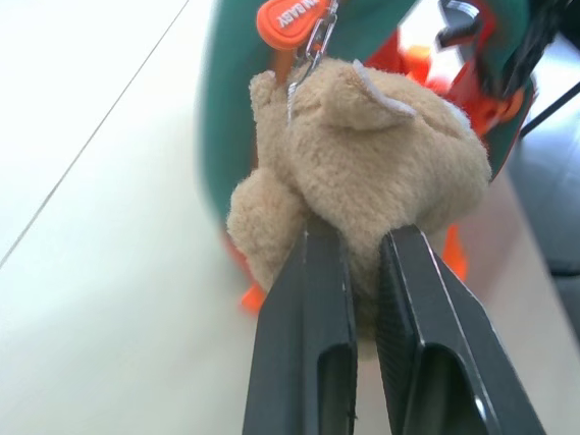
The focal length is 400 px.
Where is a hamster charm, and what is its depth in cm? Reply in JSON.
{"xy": [369, 161], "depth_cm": 8.4}
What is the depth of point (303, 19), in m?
0.107
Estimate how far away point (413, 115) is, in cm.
9.0
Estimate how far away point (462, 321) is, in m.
0.062
